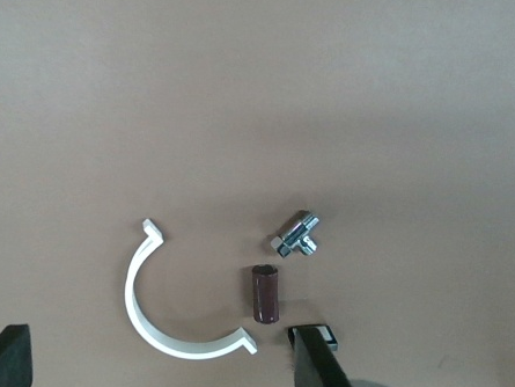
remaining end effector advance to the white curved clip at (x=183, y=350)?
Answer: about 34.5 cm
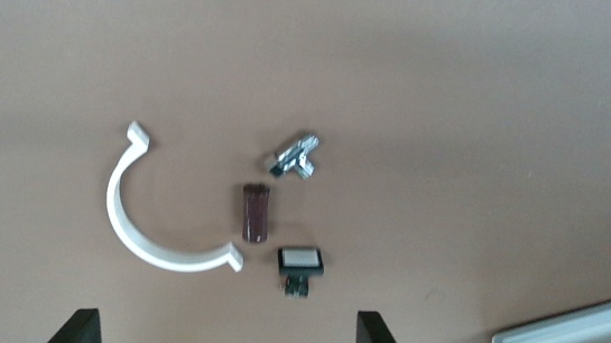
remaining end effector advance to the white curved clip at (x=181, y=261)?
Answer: about 33.1 cm
